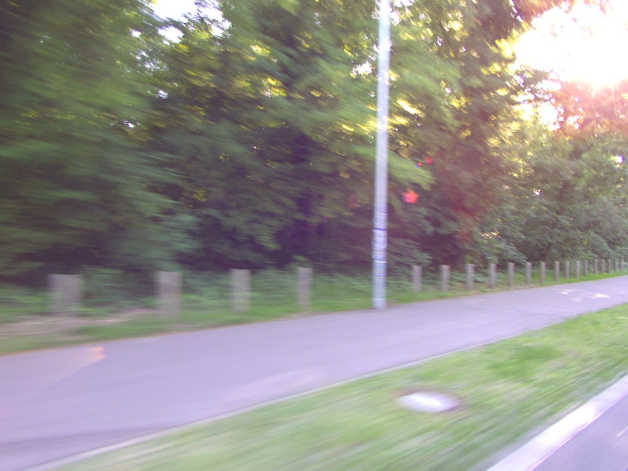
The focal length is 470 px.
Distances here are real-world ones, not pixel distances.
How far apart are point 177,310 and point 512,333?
5.91m

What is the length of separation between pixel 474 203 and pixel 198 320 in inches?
535

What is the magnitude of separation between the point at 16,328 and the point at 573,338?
871 centimetres

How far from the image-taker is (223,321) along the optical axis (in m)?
7.89

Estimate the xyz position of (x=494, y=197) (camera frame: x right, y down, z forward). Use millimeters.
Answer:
(6714, -1364, 18616)

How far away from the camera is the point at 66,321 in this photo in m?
6.21

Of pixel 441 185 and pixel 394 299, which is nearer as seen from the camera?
pixel 394 299

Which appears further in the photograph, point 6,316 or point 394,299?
point 394,299

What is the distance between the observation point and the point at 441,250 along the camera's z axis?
1888 cm

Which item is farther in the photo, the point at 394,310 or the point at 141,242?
the point at 394,310

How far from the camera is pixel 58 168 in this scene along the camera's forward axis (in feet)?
25.8

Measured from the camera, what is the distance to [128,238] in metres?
8.74

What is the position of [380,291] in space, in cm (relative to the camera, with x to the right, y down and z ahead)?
(180, 150, 1319)

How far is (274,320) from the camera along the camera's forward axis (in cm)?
828

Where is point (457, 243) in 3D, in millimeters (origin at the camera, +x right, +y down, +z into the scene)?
(5547, 310, 19182)

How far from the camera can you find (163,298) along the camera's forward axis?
9.17 metres

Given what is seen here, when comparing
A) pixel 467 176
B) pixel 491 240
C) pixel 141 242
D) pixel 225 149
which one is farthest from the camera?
pixel 491 240

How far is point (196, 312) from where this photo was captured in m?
8.21

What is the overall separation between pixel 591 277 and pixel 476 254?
22.5 ft

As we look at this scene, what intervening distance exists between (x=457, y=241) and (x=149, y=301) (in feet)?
44.3

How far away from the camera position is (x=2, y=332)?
6.14 m

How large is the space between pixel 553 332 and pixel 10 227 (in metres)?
9.58

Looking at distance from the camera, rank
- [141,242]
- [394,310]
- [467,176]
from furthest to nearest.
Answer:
[467,176] > [394,310] > [141,242]
